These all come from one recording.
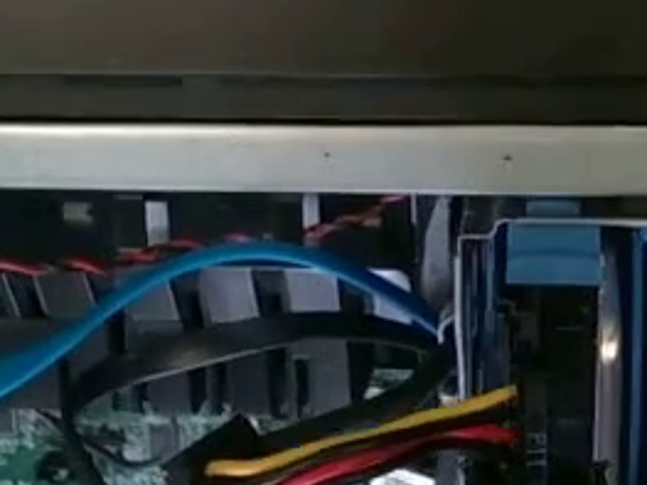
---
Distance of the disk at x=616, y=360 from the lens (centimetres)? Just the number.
17.6
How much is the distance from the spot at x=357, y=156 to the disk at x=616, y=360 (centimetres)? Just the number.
6.5
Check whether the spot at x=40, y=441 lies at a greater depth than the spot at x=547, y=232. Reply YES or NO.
YES
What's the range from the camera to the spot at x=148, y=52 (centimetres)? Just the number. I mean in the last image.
15.3
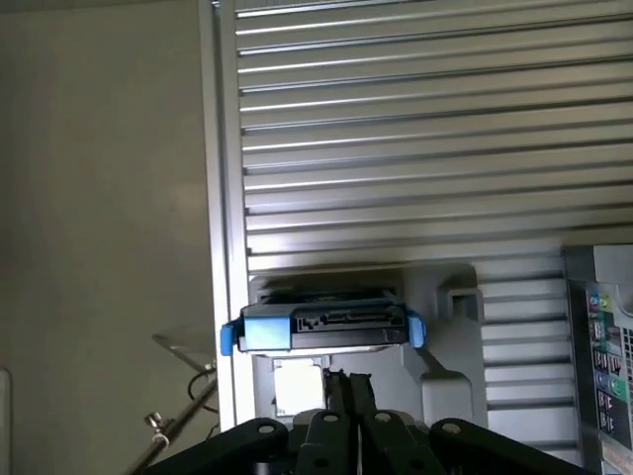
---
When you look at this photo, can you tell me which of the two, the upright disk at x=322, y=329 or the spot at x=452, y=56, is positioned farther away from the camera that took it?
spot at x=452, y=56
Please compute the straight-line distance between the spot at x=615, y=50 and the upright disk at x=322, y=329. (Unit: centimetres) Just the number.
39.2
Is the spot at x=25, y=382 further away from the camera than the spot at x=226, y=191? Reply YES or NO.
YES
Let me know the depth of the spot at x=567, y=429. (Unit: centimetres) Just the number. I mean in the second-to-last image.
17.6
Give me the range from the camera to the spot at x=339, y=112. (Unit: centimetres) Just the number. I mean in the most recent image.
38.3
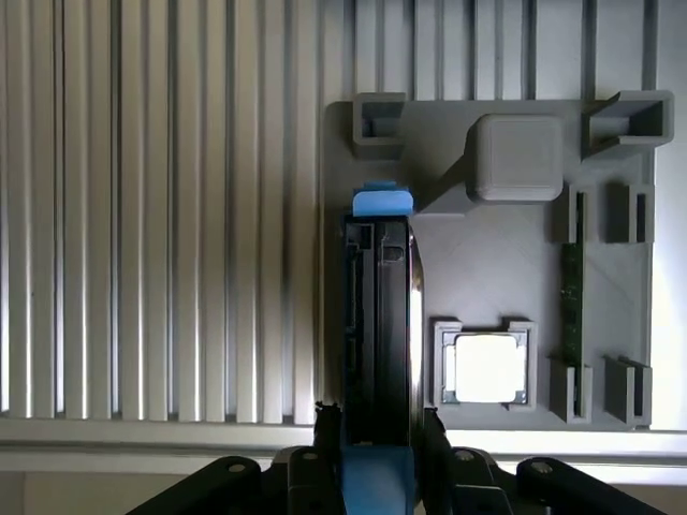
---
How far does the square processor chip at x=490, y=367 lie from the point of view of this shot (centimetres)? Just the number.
26.0
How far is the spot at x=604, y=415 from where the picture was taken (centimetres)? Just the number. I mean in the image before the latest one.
32.7
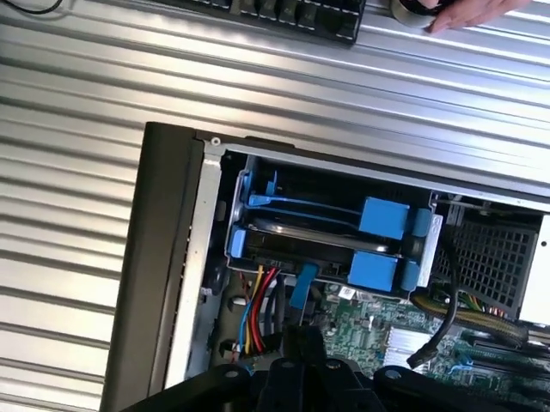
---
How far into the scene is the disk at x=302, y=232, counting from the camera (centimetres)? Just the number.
20.7
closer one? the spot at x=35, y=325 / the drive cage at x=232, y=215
drive cage at x=232, y=215
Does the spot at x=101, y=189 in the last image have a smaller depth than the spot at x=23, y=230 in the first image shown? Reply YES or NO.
NO
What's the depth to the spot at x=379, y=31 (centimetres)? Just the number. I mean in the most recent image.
34.4
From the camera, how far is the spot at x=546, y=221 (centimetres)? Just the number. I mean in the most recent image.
18.8
